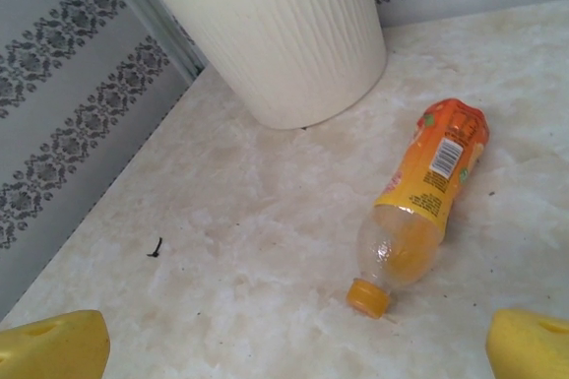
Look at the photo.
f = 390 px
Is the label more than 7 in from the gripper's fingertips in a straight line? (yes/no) yes
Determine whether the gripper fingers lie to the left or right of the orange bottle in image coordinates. left
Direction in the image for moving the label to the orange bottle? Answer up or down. down
